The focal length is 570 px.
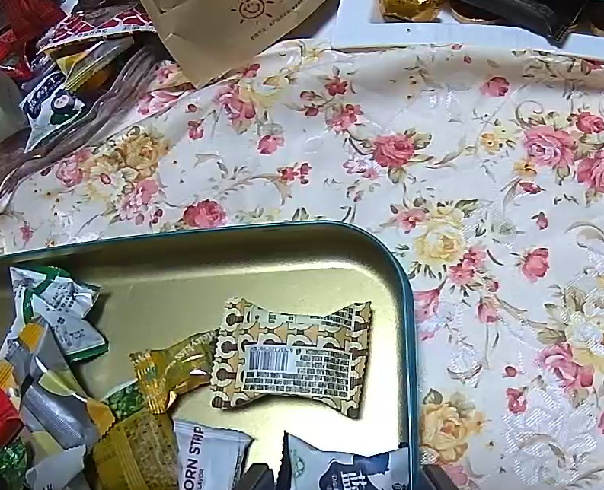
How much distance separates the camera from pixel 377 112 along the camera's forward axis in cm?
30.3

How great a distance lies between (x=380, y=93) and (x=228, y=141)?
0.09 metres

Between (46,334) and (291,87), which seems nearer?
(46,334)

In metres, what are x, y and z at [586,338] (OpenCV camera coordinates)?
(0.126, 0.039, 0.227)

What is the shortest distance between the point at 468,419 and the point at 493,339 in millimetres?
37

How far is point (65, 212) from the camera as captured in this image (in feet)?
1.08

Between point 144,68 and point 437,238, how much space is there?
21.3cm

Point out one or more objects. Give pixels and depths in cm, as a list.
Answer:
- white board (602,49): 27.0 cm

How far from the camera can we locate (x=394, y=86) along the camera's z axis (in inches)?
11.66

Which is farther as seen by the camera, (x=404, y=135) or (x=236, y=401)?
(x=404, y=135)

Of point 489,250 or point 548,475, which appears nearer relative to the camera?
point 548,475

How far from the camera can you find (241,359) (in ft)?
0.81

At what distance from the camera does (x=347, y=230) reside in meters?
0.25

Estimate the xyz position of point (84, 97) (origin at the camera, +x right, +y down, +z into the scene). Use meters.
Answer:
(-0.140, -0.099, 0.340)

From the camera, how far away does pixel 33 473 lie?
24.9 centimetres

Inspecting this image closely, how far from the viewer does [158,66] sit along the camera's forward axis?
0.35 m

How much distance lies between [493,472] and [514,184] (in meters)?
0.14

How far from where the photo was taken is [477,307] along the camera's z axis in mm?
246
